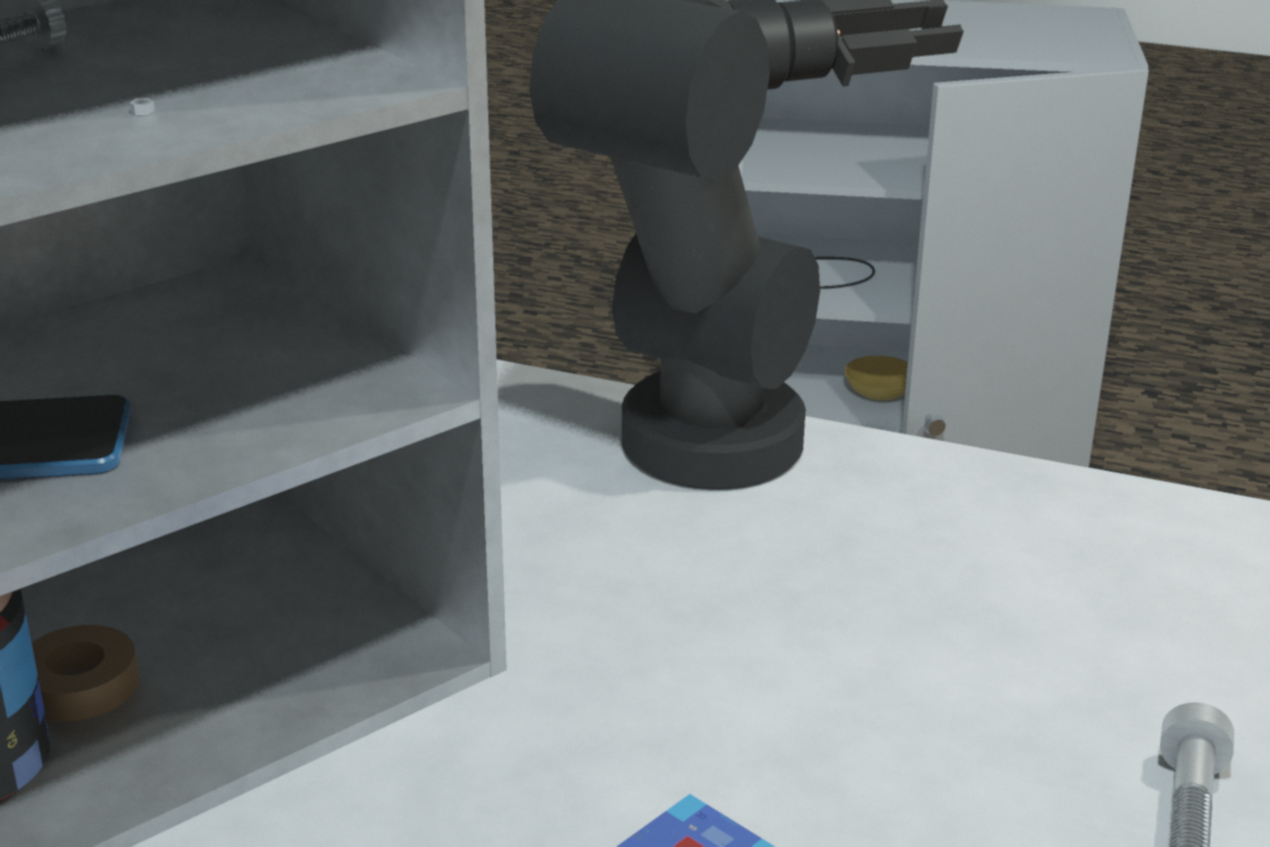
Query: Please tell me the depth of the point at 935,659 as seen from the camera. (in inches) A rough figure will do. Spell it out.
Result: forty-two inches
Query: Please tell me the depth of the point at 504,100 as seen from the camera. (in inches) A rough figure will do. Spell it out.
Result: one hundred eighty-six inches
Query: Please tell me the depth of the point at 814,10 as seen from the camera. (in inches) A rough figure will do. Spell it out.
Result: fifty-five inches
